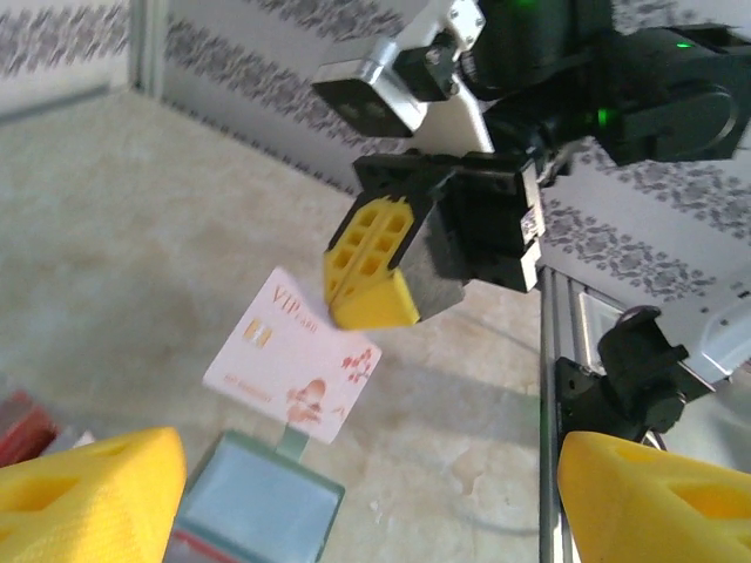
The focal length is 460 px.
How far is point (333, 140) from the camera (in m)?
0.740
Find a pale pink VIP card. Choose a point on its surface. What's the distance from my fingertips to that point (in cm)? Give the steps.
Where the fingertips would meet: at (371, 453), depth ≈ 9.4 cm
Pale pink VIP card: at (296, 368), depth ≈ 20.2 cm
Forward = object depth - fingertip depth = 20.2 - 9.4 = 10.8 cm
Right of the fingertips ≈ -3.2 cm
Down from the fingertips ≈ 0.2 cm
Total distance = √(forward² + right² + down²) = √(10.8² + (-3.2)² + 0.2²) = 11.3 cm
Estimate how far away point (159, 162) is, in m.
0.596
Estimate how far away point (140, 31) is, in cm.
70.5
